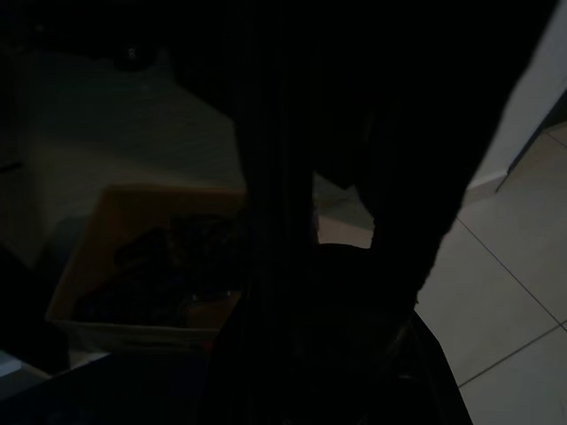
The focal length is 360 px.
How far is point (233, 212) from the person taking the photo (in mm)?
766

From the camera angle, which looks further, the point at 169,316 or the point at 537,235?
the point at 537,235

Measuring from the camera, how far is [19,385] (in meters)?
0.623

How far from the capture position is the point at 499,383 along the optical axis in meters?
0.700

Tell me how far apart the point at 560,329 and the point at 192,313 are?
770 mm

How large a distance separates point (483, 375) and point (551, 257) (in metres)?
0.362

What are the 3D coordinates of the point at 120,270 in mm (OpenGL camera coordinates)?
(-343, -131, -759)

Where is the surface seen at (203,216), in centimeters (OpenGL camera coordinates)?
(-16.6, -1.7, -76.2)

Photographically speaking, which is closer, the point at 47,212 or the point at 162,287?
the point at 162,287

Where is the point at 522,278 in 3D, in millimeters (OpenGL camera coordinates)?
(565, -164, -833)

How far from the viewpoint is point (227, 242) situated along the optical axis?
2.284 feet

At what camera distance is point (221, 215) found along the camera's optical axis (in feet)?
2.537

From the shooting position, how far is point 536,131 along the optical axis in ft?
2.758

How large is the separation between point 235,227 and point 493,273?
0.620m

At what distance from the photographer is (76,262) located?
2.059 feet

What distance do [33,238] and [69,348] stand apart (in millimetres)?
303

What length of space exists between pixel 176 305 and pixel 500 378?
2.126 ft

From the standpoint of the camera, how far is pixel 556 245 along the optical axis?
0.876 meters

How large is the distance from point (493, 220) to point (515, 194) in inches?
4.76

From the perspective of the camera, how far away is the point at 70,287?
0.608m
